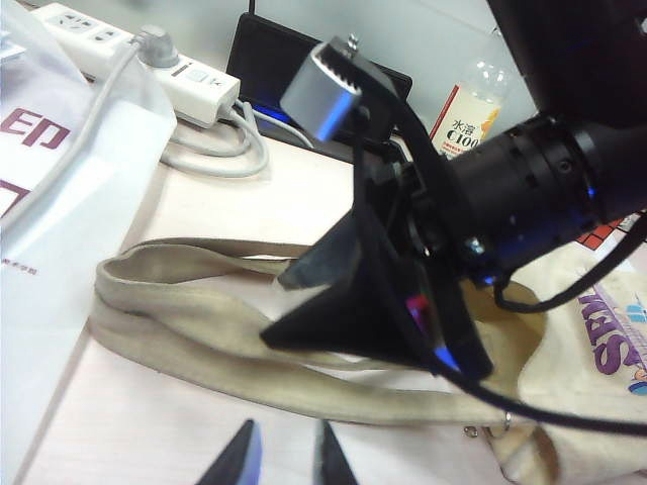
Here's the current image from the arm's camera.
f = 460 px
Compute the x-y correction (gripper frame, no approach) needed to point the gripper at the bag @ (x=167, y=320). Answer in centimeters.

Shift 7.3 centimetres to the left and 6.3 centimetres down.

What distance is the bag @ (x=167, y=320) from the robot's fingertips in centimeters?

I estimate 14.9 centimetres.

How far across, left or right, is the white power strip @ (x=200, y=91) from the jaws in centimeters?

Approximately 11.5 centimetres to the left.

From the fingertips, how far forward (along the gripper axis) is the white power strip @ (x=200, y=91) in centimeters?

Roughly 37.3 centimetres ahead of the tips.

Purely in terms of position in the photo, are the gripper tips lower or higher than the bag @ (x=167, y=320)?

In the photo, the gripper tips appear lower than the bag @ (x=167, y=320).

